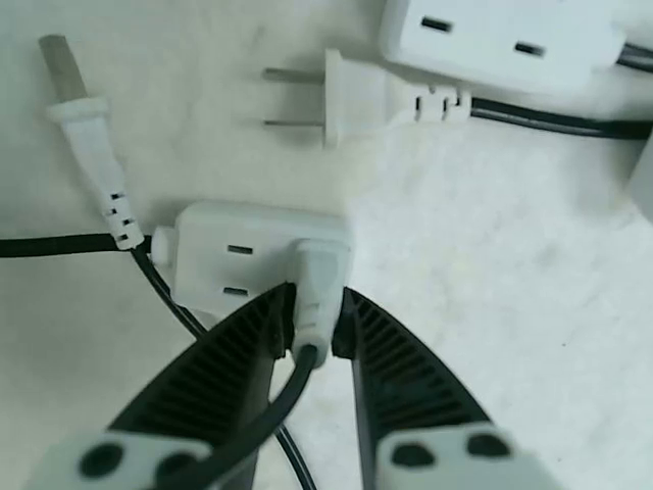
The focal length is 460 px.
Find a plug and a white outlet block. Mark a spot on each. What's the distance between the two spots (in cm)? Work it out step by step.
Plug: at (368, 101), depth ~ 12.7 cm
White outlet block: at (517, 45), depth ~ 11.3 cm
Difference in the image plane ~ 3.6 cm
Depth difference = 12.7 - 11.3 = 1.4 cm
Straight-line distance = sqrt(difference in the image plane**2 + depth difference**2) = sqrt(3.6**2 + 1.4**2) = 3.9 cm
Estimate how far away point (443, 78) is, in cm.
12.7
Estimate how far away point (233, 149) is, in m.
0.138
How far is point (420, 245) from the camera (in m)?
0.147
